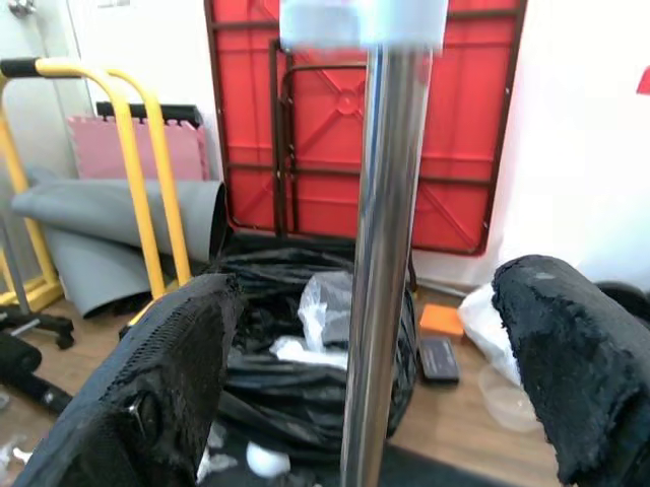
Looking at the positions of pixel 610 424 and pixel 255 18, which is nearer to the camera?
pixel 610 424

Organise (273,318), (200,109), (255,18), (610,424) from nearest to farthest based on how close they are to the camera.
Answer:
1. (610,424)
2. (273,318)
3. (255,18)
4. (200,109)

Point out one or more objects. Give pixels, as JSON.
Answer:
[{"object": "pole", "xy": [381, 254]}]

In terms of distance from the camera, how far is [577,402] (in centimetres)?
7.0

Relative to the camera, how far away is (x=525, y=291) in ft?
0.280

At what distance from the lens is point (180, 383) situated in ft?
0.227

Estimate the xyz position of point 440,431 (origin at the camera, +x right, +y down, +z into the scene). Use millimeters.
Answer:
(250, 418, 891)

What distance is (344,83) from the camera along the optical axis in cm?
116.9

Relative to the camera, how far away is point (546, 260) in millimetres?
91

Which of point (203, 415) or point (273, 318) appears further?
point (273, 318)

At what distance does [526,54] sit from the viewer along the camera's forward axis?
1051 mm

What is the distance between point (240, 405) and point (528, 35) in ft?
3.593

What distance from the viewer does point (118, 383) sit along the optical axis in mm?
61

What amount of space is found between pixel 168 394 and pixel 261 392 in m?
0.757

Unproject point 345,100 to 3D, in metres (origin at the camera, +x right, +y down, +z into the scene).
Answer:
(0.061, -0.398, 1.186)

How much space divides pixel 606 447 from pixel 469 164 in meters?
1.155

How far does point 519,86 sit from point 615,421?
1199 millimetres

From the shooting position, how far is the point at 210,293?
0.086 metres
